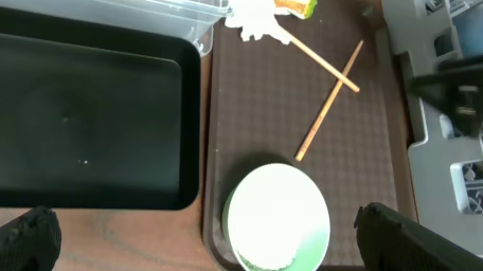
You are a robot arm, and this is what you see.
> With fingertips that can travel 20 cm in a straight line, would the gripper manage to reach the bowl at column 274, row 215? Format: JSON
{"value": false}
> Image-space vertical direction needed to move the black tray at column 39, row 115 onto the bowl at column 274, row 215: up or down? Format: JSON
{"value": "down"}
> Based on the image, should the gripper go right or left to line up with the black tray at column 39, row 115? Format: JSON
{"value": "left"}
> Quick check: if the gripper pushes 50 cm straight ahead, do the fingertips stop short of the black tray at column 39, row 115? Format: JSON
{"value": false}
